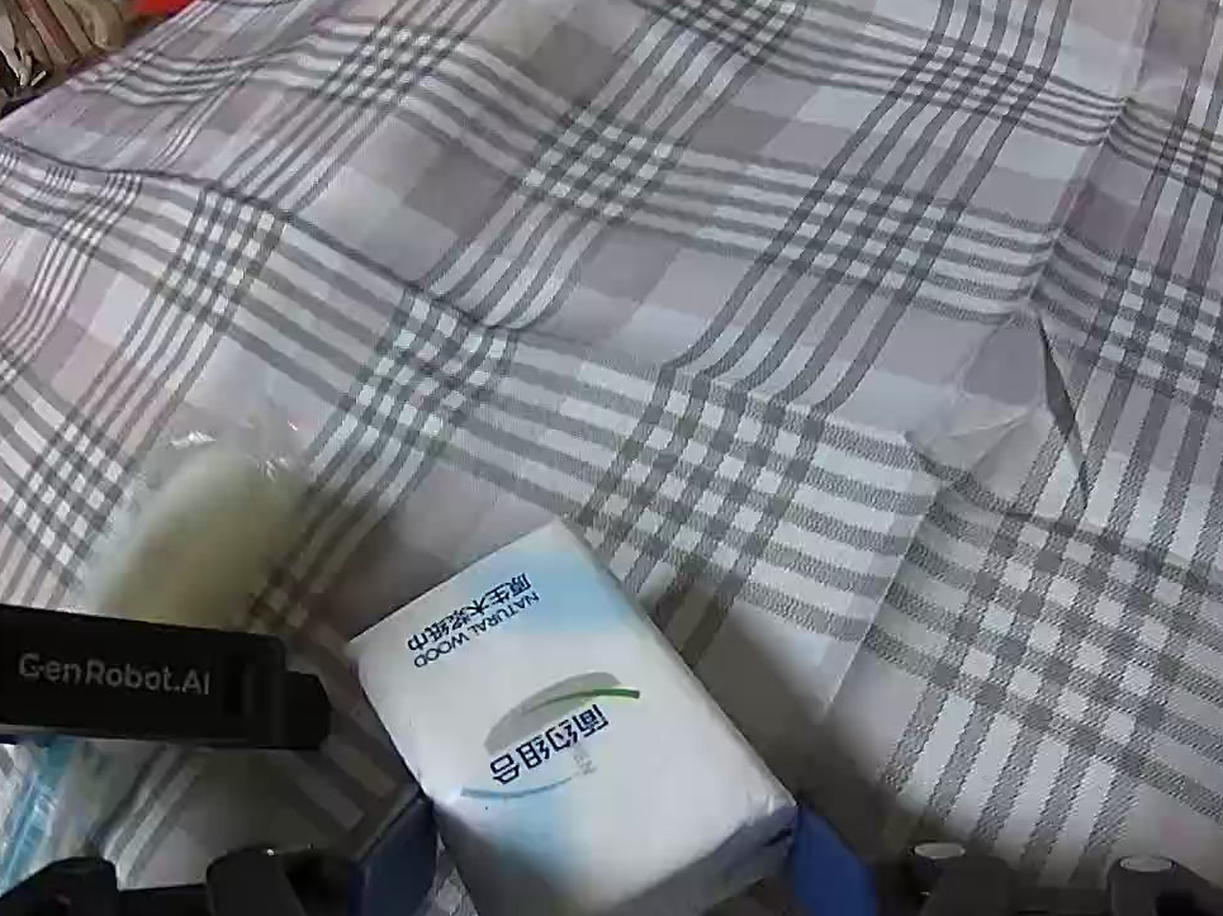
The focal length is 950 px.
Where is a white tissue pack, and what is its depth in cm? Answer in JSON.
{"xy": [588, 779], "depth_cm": 12.8}
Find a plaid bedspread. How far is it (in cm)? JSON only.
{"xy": [1010, 224], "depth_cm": 23.4}
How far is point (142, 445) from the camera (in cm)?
27.2
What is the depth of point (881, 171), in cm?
25.9
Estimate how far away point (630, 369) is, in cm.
24.3
